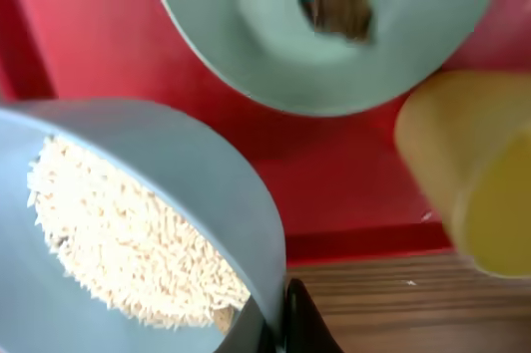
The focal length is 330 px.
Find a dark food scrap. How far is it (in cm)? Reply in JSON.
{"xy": [340, 16], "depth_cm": 13.8}
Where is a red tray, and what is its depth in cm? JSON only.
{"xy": [73, 49], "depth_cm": 15.0}
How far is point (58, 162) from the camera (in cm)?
11.5
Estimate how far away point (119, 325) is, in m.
0.132
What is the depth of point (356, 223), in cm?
20.9
